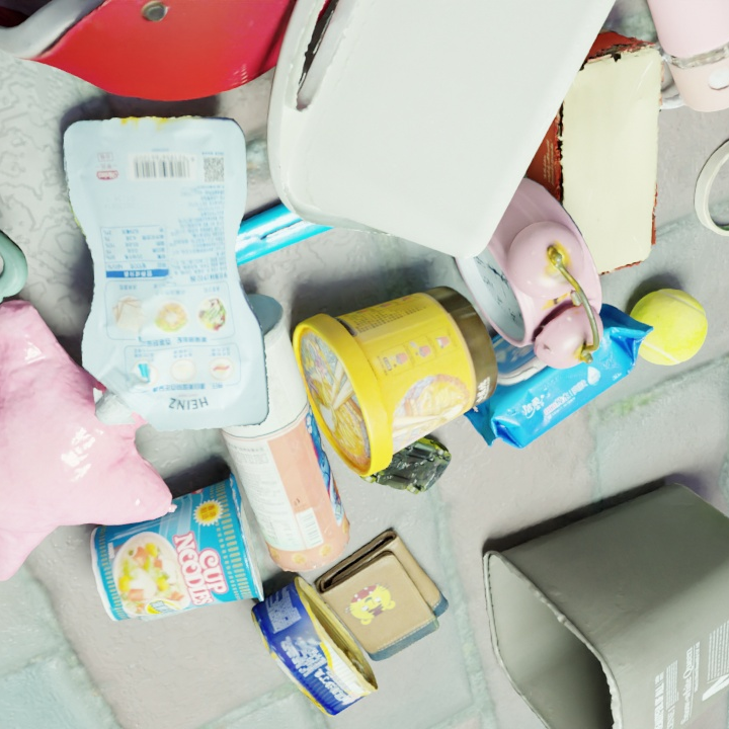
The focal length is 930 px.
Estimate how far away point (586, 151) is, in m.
0.64
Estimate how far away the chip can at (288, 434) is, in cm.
68.3
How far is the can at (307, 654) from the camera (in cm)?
80.7
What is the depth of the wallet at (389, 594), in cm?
84.3
